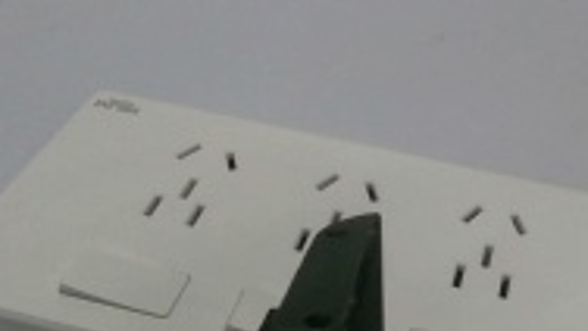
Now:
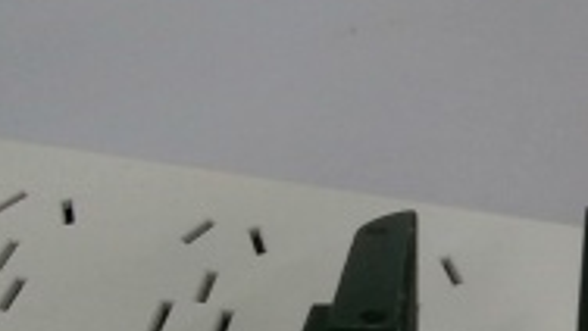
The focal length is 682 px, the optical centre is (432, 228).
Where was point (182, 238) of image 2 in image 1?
[317, 186]
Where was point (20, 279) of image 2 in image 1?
[200, 205]
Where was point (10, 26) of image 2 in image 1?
[166, 21]
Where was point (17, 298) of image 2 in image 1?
[199, 218]
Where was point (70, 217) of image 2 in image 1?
[233, 165]
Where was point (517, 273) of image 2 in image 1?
[569, 230]
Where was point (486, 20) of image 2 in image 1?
[553, 36]
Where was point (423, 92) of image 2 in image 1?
[498, 92]
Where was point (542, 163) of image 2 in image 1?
out of view
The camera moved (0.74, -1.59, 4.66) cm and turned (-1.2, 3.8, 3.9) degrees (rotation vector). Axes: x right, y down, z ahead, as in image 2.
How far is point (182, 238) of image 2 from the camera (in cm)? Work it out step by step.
In image 1: (317, 186)
Lens distortion: small
Without the rotation = (317, 186) rotated by (1.2, -3.8, -3.9) degrees = (267, 181)
Disparity in x = 267 − 182 = 85 px
Pixels from centre = 267 − 432 = -165 px
Depth = (focal length × move right − pixels from centre × move ahead) / disparity = (682 × 0.74 − (-165) × 4.66) / 85 = (504.68 − (-768.9)) / 85 = 1273.58 / 85 = 15.0 cm
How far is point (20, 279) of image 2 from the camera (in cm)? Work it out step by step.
In image 1: (200, 205)
Lens distortion: small
Without the rotation = (200, 205) rotated by (1.2, -3.8, -3.9) degrees = (147, 208)
Disparity in x = 147 − 20 = 127 px
Pixels from centre = 147 − 432 = -285 px
Depth = (focal length × move right − pixels from centre × move ahead) / disparity = (682 × 0.74 − (-285) × 4.66) / 127 = (504.68 − (-1328.1)) / 127 = 1832.78 / 127 = 14.4 cm
